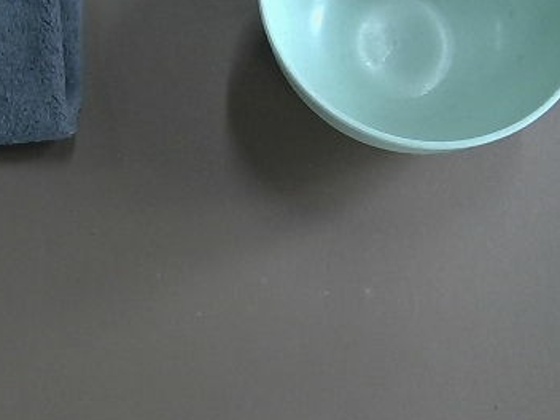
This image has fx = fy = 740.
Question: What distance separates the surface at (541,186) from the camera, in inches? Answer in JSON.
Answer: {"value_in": 13.4}

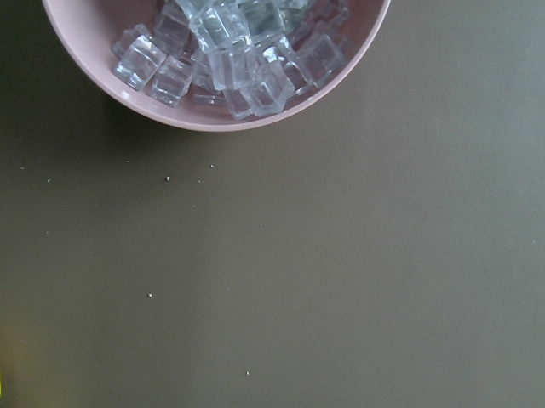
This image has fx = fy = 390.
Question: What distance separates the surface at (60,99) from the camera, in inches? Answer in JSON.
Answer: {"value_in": 12.5}

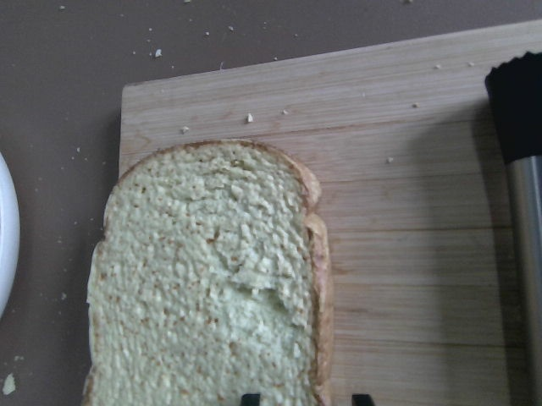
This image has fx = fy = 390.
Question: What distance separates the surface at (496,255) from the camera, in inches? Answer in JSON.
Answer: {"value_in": 6.3}

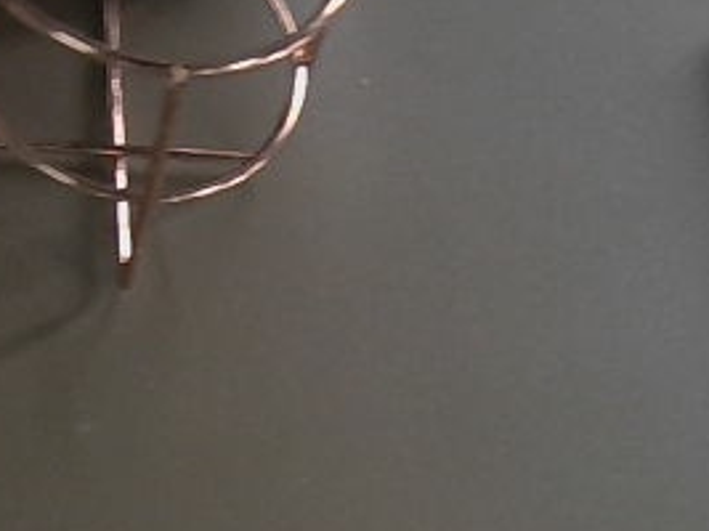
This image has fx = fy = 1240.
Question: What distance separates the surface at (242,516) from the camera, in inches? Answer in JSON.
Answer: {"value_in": 13.2}

